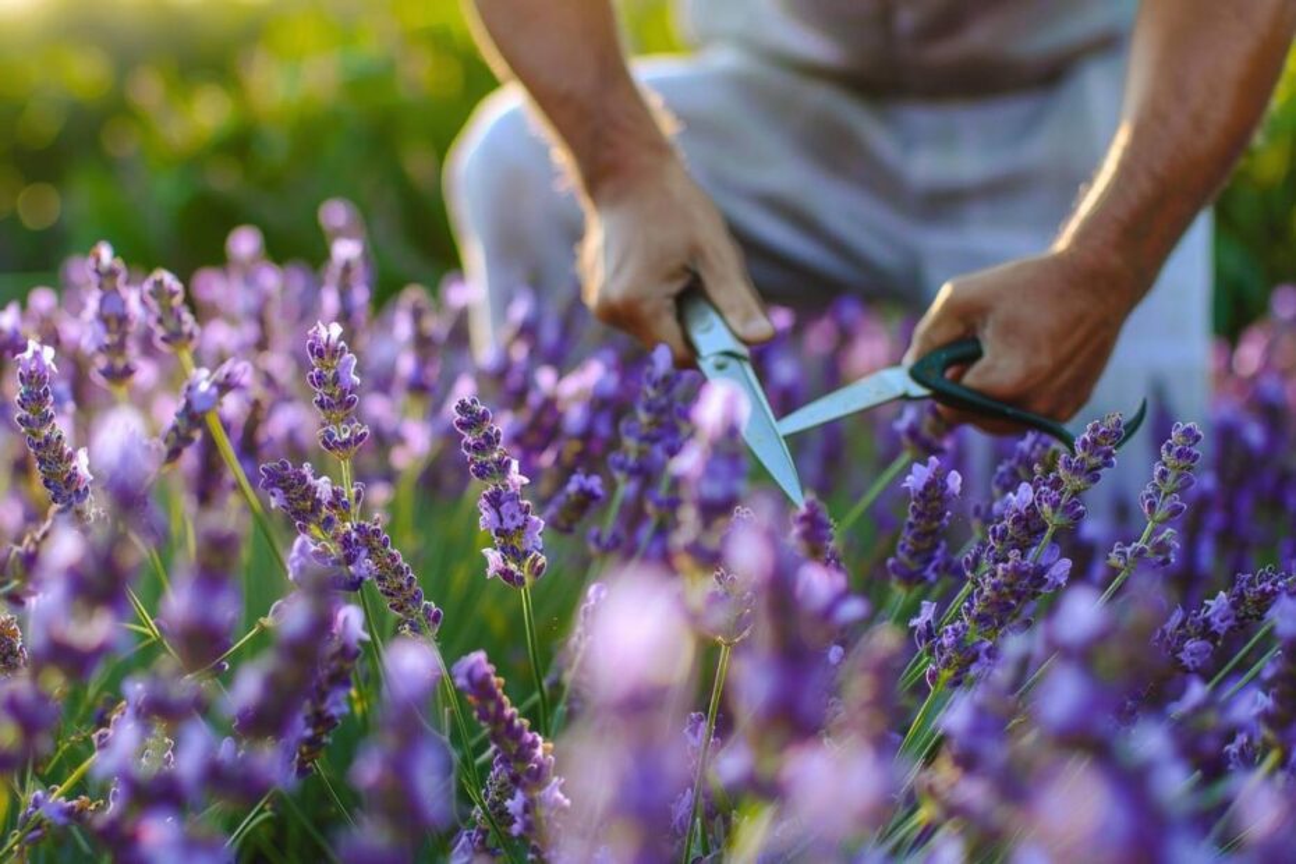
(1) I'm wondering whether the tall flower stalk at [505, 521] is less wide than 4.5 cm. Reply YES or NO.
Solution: YES
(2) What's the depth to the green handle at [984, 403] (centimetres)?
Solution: About 95.5 cm.
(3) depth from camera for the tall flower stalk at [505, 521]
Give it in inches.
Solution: That's 30.5 in.
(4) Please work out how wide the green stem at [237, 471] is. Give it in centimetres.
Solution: Roughly 0.4 cm.
